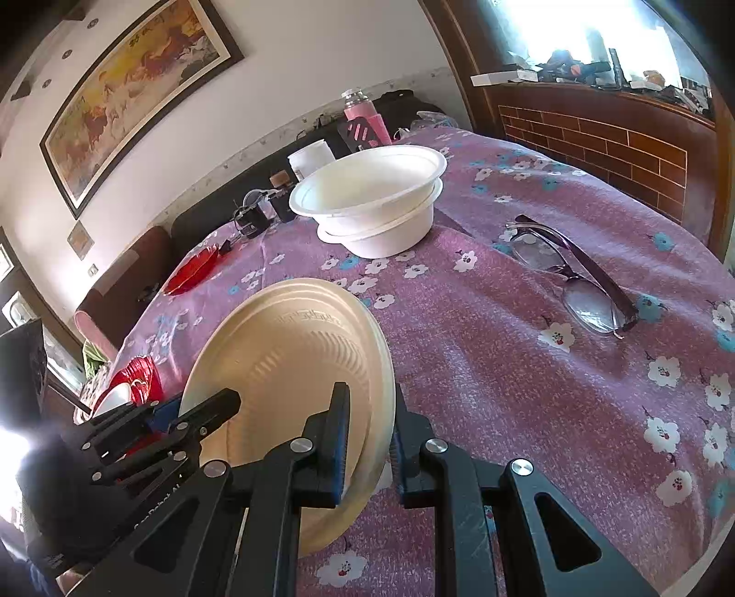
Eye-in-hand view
### Which lies at a shorter distance from the camera: the spot at pixel column 373, row 224 or the spot at pixel column 280, row 115?
(1) the spot at pixel column 280, row 115
(2) the spot at pixel column 373, row 224
(2)

### Which lies at a shorter distance from the camera: the spot at pixel column 574, row 356 or the spot at pixel column 538, row 156?
(1) the spot at pixel column 574, row 356
(2) the spot at pixel column 538, row 156
(1)

### Which lies at a shorter distance from the camera: the spot at pixel column 288, row 464 or the spot at pixel column 180, row 118?
(1) the spot at pixel column 180, row 118
(2) the spot at pixel column 288, row 464
(2)

### How far is the spot at pixel column 401, row 159 from where the picture was taken?
(1) 130 mm
(2) 276 mm
(2)

### Say how far the spot at pixel column 180, row 118 is from the spot at pixel column 373, row 224.
(1) 1235 mm
(2) 2009 mm
(3) 3267 mm
(2)

